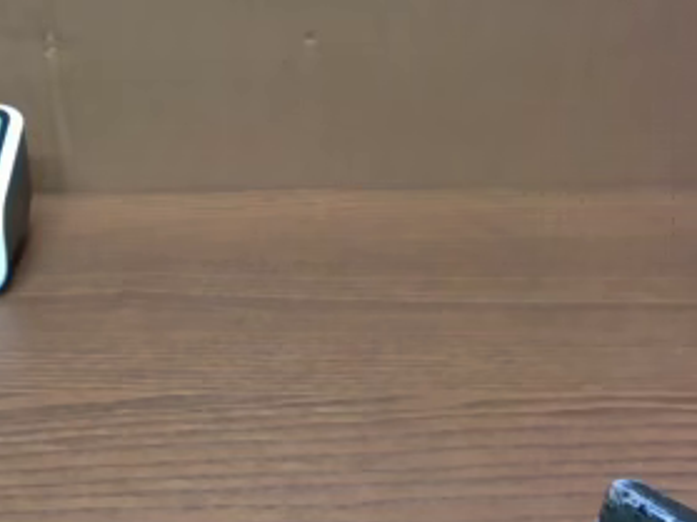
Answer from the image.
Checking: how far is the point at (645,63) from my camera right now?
~0.615 m
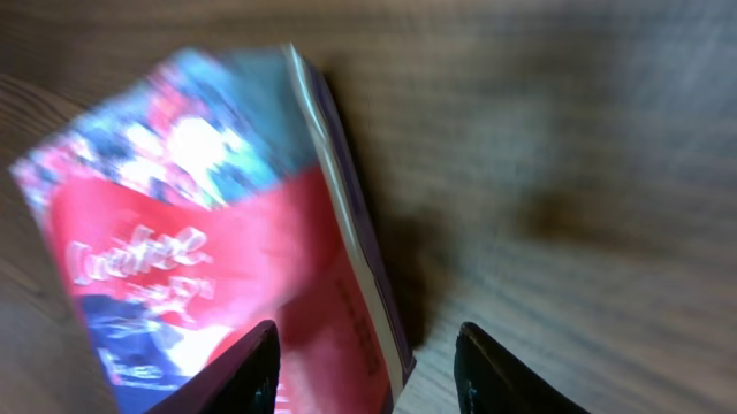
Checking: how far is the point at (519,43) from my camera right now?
~0.108 m
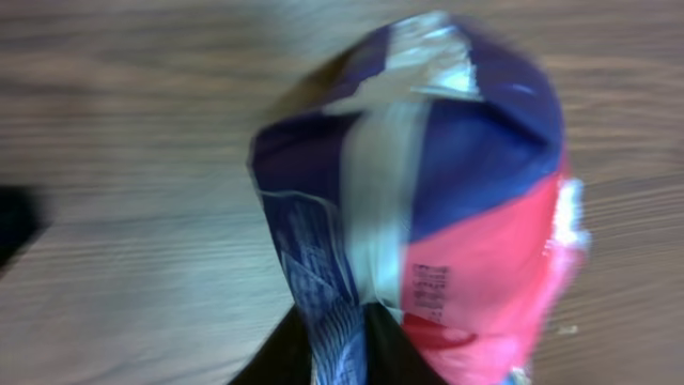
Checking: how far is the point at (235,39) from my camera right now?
~0.148 m
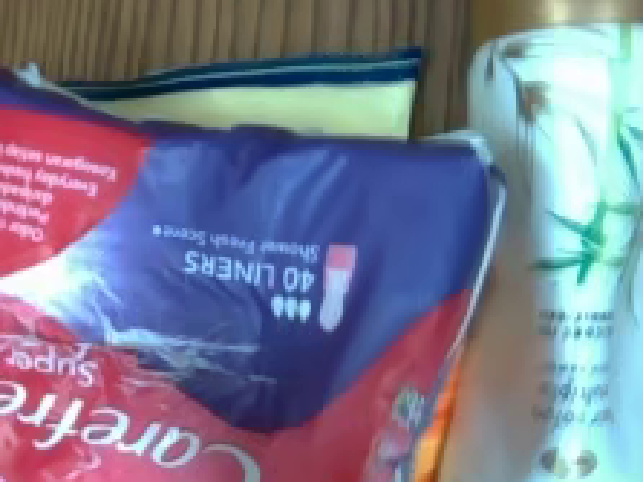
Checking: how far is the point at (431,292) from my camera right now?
~0.199 m
